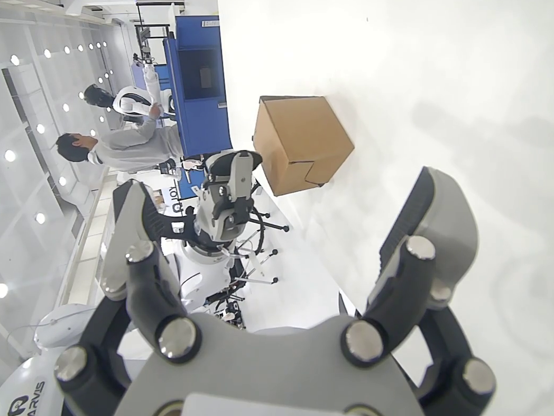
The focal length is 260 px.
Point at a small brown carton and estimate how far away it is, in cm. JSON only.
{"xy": [301, 144], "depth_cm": 26.7}
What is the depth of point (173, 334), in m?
0.06
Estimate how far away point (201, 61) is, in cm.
132.8
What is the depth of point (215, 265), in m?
0.37
